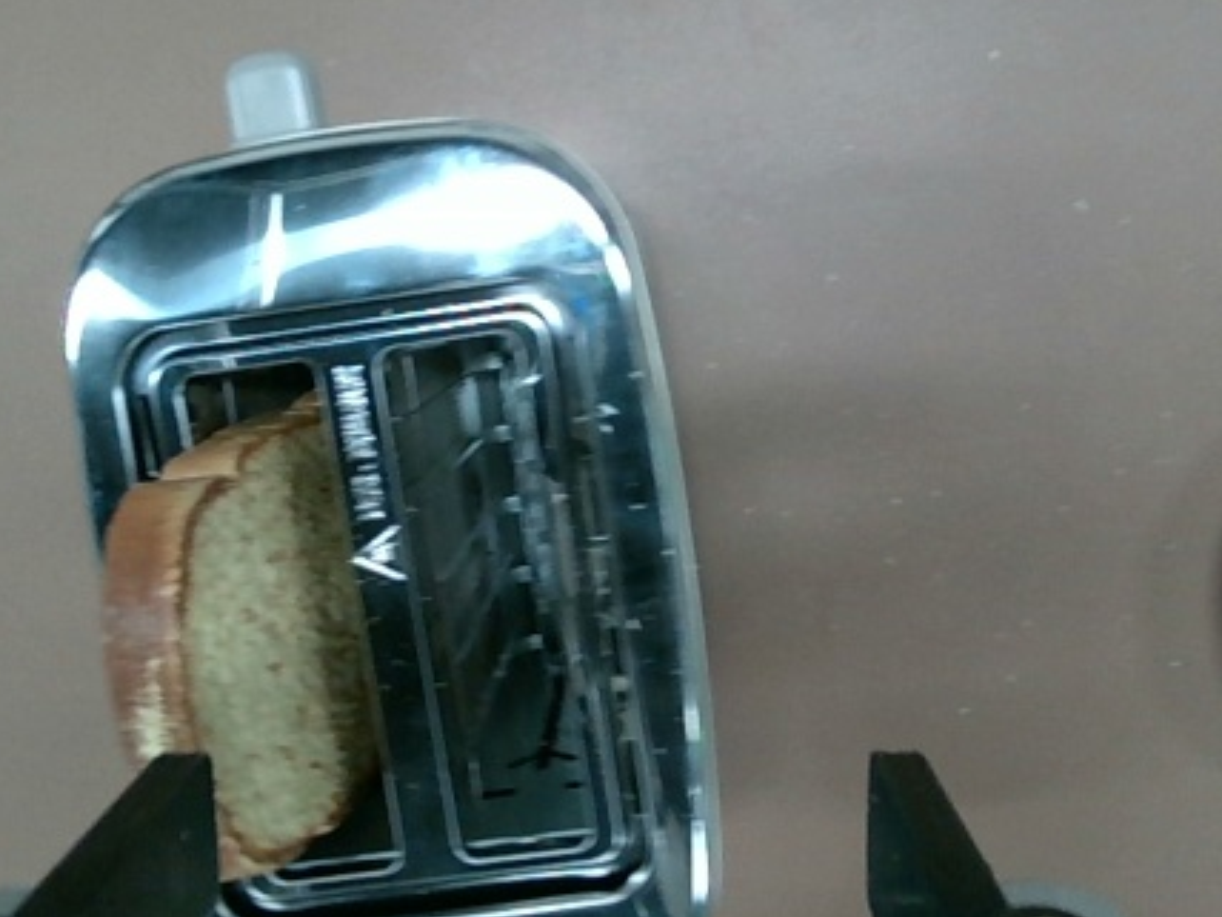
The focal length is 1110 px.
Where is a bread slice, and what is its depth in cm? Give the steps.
Position in the image: (235, 609)
Edge pixels: (197, 447), (281, 864)
Span in the image = √((281 − 197)² + (864 − 447)²) = 425 px
Physical span ≈ 10.4 cm
Distance from the camera = focal length × physical span ÷ span in the image = 1110 × 10.4 ÷ 425 = 27.2 cm
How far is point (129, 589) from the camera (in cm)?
24.0
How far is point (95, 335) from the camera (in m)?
0.28
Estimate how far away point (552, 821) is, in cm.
29.9
